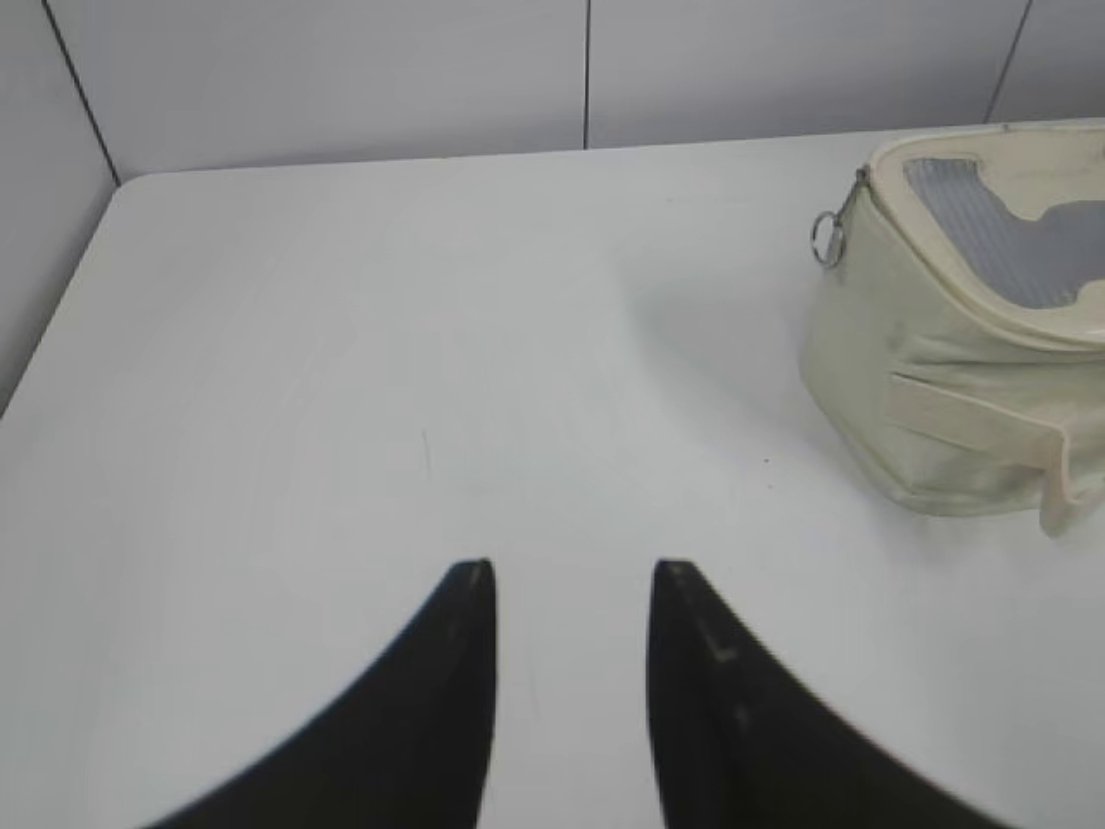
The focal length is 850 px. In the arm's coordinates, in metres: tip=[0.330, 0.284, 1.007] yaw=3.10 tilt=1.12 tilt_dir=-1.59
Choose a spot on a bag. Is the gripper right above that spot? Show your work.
Bag: at (941, 363)
Spot straight below the gripper: below the image
Offset right in the image: about 0.166 m
Offset up in the image: about 0.214 m
Image right, in the arm's axes = (cos(yaw), sin(yaw)) = (cos(3.10), sin(3.10)) = (-0.999, 0.042)
Image up, in the arm's axes = (-sin(yaw), cos(yaw)) = (-0.042, -0.999)
Move = offset right * image right + offset up * image up = 0.166 * (-0.999, 0.042) + 0.214 * (-0.042, -0.999) = (-0.175, -0.207) m
Goal = tip + move = (0.330, 0.284) + (-0.175, -0.207) = (0.155, 0.077) m
Distance to move = sqrt((-0.175)^2 + (-0.207)^2) = 0.271 m
Lined up (within 0.02 m)? 0.271 >= 0.02, so no
